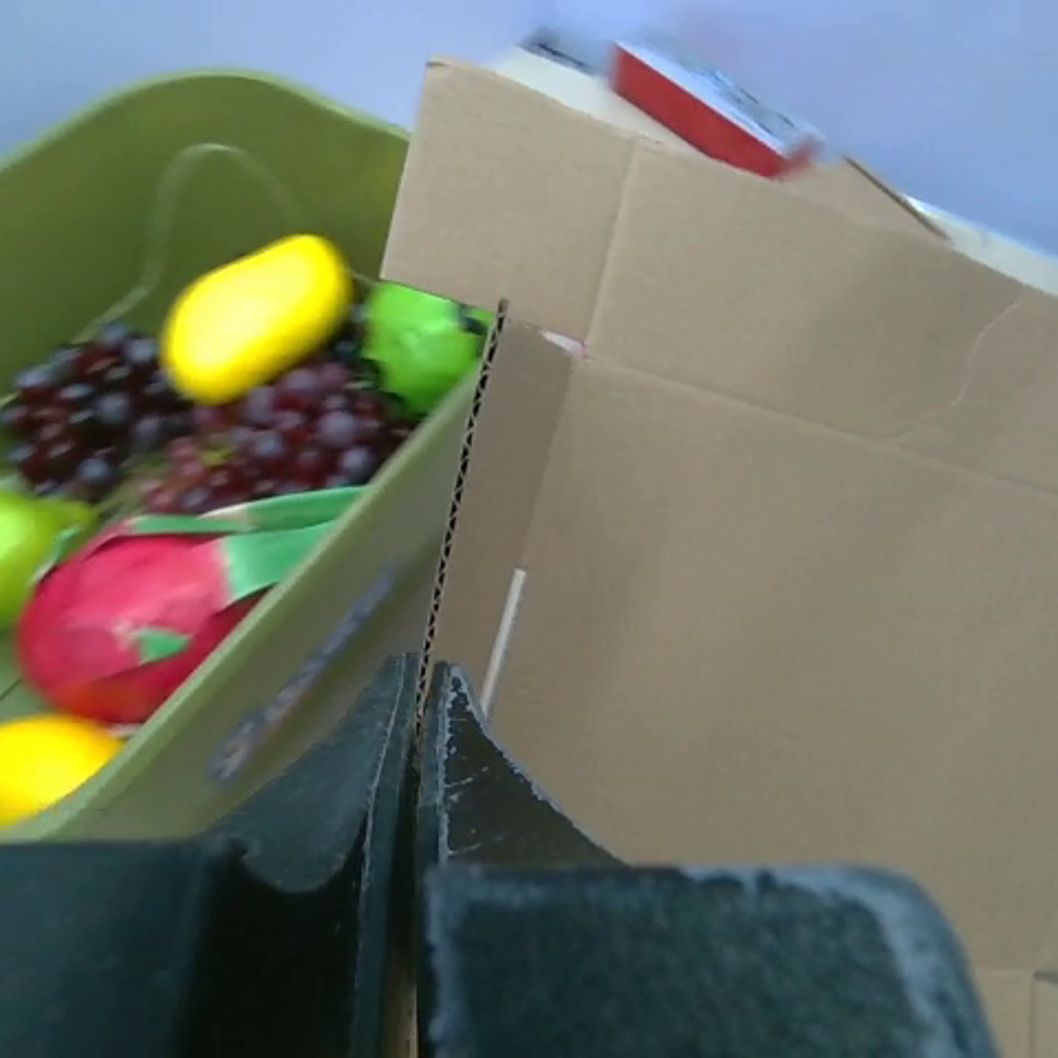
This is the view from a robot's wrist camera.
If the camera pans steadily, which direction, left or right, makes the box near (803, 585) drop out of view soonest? left
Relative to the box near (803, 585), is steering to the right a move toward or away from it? toward
